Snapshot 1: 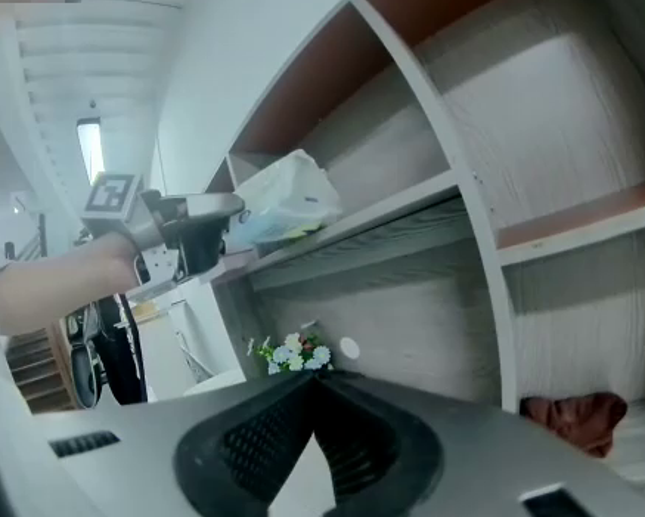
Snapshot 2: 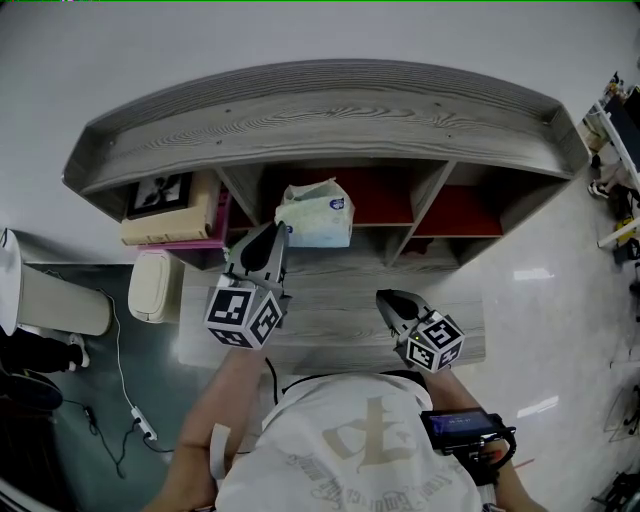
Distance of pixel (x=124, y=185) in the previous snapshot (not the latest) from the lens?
It's 0.194 m away.
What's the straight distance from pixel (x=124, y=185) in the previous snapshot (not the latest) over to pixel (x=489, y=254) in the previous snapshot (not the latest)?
I'd say 0.359 m.
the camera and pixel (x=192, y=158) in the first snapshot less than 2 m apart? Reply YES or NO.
YES
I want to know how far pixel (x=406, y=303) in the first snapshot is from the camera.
Approximately 0.340 m.
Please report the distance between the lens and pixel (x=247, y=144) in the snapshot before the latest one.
0.359 m.
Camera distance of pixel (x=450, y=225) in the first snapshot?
Approximately 0.262 m.
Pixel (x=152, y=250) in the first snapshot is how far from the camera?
Looks like 0.210 m.
